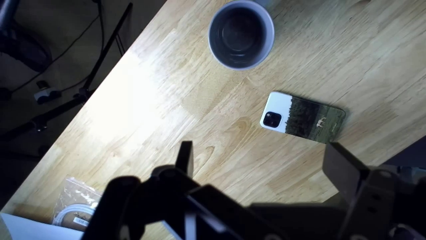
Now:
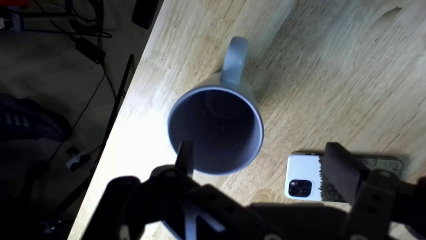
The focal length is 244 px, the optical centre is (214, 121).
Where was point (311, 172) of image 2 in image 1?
[283, 108]
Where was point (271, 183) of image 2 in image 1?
[251, 113]
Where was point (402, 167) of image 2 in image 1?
[344, 116]
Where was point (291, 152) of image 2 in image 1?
[273, 90]
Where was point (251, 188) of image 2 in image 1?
[235, 115]
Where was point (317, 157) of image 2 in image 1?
[291, 97]
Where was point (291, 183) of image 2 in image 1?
[267, 114]
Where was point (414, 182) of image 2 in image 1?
[348, 131]
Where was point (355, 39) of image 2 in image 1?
[337, 14]
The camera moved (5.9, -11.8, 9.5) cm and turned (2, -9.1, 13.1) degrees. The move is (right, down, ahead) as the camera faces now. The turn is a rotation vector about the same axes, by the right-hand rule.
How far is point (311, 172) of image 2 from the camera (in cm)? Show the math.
Same point in image 1: (283, 108)
Lens distortion: small
Without the rotation = (283, 108) rotated by (-2, 9.1, -13.1) degrees = (322, 95)
Shift in y = 95 − 172 = -77 px
Pixels from centre = 95 − 121 = -26 px
Depth = (focal length × move down − pixels from centre × move ahead) ÷ shift = (244 × (-11.8) − (-26) × 9.5) ÷ (-77) = (-2879.2 − (-247)) ÷ (-77) = -2632.2 ÷ (-77) = 34.2 cm
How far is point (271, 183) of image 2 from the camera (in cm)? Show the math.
Same point in image 1: (251, 113)
Lens distortion: small
Without the rotation = (251, 113) rotated by (-2, 9.1, -13.1) degrees = (290, 108)
Shift in y = 108 − 183 = -75 px
Pixels from centre = 108 − 121 = -13 px
Depth = (focal length × move down − pixels from centre × move ahead) ÷ shift = (244 × (-11.8) − (-13) × 9.5) ÷ (-75) = (-2879.2 − (-123.5)) ÷ (-75) = -2755.7 ÷ (-75) = 36.7 cm
